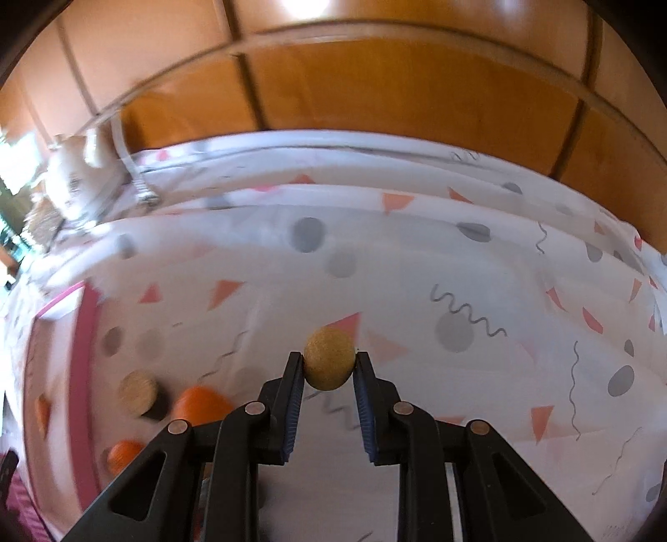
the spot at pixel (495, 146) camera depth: 20 cm
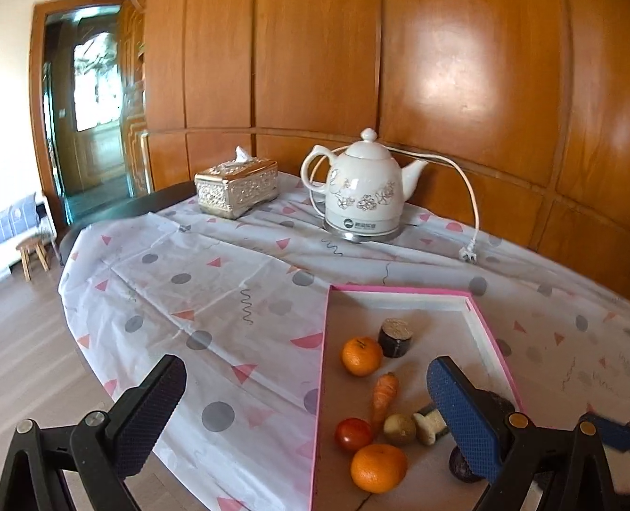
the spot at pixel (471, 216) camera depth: 54 cm
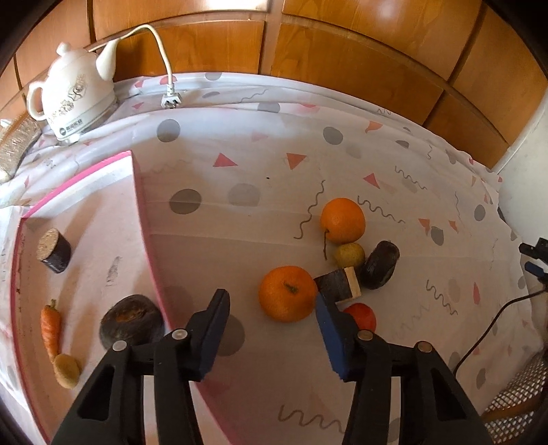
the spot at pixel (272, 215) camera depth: 19 cm
